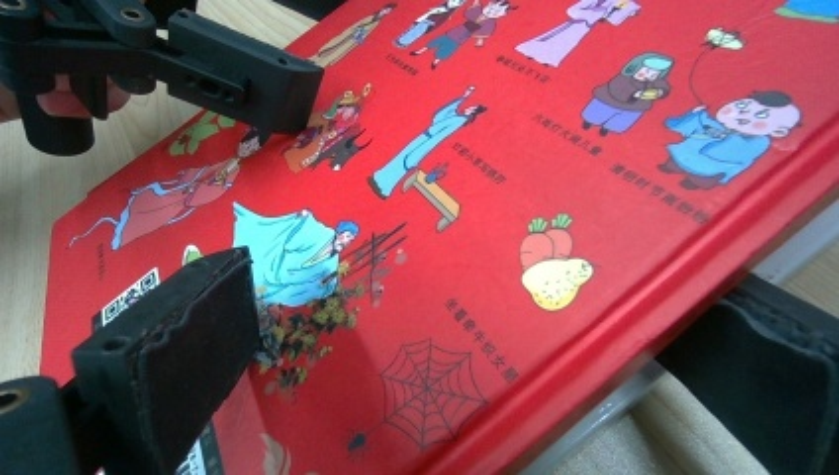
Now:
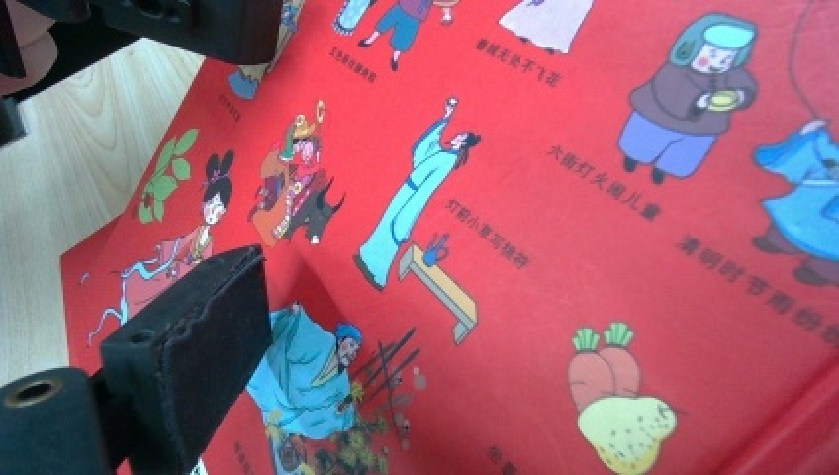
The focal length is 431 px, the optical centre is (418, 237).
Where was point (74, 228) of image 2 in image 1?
[103, 173]
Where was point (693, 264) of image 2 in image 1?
moved
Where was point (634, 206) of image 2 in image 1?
moved
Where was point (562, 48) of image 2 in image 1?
moved
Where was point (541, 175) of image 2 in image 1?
moved
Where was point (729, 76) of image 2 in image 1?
moved
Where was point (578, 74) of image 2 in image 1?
moved
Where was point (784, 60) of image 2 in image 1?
moved
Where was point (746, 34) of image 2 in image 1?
moved
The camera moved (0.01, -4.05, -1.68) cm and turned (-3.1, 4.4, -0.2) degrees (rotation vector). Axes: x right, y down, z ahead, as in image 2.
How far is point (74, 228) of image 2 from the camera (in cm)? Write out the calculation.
In image 1: (103, 173)
Lens distortion: small
Without the rotation = (103, 173) rotated by (3.1, -4.4, 0.2) degrees = (46, 143)
Disparity in y = 143 - 228 = -85 px
Pixels from centre = 143 - 237 = -94 px
Depth = (focal length * move down - pixels from centre * move ahead) / disparity = (431 * (-4.05) - (-94) * (-1.68)) / (-85) = (-1745.55 - 157.92) / (-85) = -1903.47 / (-85) = 22.4 cm
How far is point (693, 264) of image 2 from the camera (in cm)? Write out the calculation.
In image 1: it moved, so can't triangulate
Depth: about 5.2 cm
